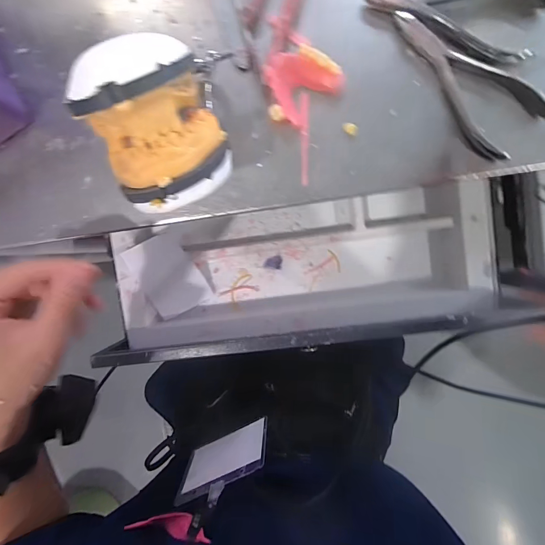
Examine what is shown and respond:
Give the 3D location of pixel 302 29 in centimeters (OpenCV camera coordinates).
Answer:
(2.3, -18.4, 26.3)

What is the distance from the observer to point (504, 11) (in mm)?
259

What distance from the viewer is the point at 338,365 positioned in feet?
1.527

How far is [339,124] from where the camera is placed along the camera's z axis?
0.265 meters

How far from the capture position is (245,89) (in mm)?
270

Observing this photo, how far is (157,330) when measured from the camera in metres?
0.446

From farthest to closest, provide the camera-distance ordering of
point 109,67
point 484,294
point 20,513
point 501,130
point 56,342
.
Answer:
1. point 484,294
2. point 20,513
3. point 501,130
4. point 56,342
5. point 109,67

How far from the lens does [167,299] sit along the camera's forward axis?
1.482ft

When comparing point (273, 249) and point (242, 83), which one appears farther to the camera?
point (273, 249)

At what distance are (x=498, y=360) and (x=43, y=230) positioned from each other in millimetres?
1219

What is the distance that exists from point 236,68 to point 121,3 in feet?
0.344

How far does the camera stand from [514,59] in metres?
0.260

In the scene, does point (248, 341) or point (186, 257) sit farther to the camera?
point (186, 257)

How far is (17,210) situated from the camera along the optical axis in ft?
0.982

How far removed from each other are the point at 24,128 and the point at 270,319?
12.02 inches

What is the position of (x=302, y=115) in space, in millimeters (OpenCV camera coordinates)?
(23, -120, 265)

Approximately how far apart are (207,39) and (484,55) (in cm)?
21.1

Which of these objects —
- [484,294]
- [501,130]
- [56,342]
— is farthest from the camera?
[484,294]

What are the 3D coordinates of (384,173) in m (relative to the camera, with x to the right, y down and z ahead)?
(0.088, -0.077, 0.271)

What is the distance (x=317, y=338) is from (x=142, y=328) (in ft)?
0.747

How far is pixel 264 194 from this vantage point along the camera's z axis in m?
0.277

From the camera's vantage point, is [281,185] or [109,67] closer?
[109,67]

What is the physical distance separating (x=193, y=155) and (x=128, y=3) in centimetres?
17.8
